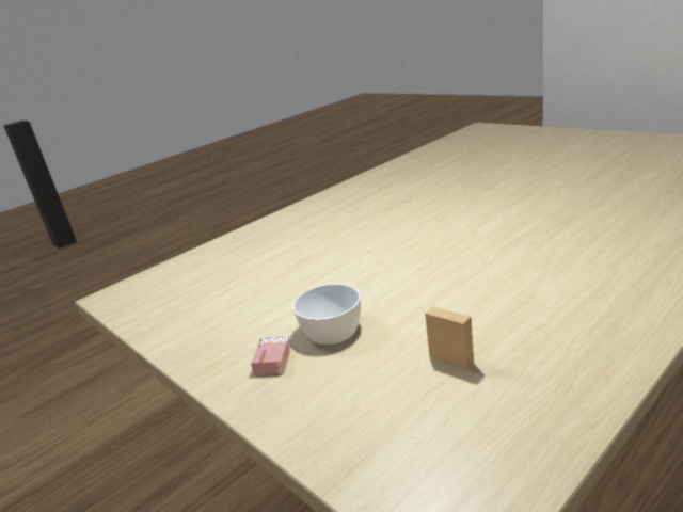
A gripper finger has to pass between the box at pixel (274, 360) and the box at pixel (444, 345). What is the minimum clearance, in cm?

20 cm

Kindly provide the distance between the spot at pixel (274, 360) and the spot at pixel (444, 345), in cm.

23 cm

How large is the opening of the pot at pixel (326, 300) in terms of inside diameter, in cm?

10 cm

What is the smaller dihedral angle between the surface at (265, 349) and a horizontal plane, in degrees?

0°

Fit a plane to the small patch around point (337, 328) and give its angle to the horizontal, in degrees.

79°

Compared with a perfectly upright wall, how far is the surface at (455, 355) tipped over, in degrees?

0°

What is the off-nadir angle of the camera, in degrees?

65°

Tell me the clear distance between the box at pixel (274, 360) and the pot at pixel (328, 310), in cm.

2 cm

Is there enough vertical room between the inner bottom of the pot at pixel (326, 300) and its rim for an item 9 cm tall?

no

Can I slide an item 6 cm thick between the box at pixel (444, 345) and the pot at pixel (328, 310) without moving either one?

yes

